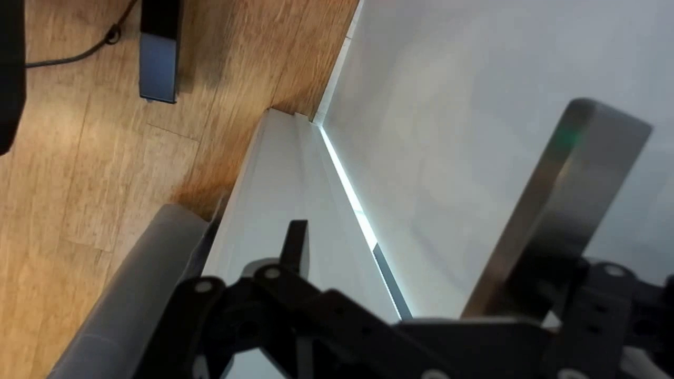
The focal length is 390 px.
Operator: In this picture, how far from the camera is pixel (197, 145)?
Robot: Approx. 105.4 centimeters.
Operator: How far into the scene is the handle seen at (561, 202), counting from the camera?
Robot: Approx. 11.8 centimeters.
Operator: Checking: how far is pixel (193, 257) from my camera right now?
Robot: Approx. 83.3 centimeters.
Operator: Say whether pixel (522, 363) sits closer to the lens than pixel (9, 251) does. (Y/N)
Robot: Y.
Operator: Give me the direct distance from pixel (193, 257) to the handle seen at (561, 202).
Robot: Approx. 82.3 centimeters.
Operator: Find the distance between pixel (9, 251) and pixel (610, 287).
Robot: Approx. 140.7 centimeters.
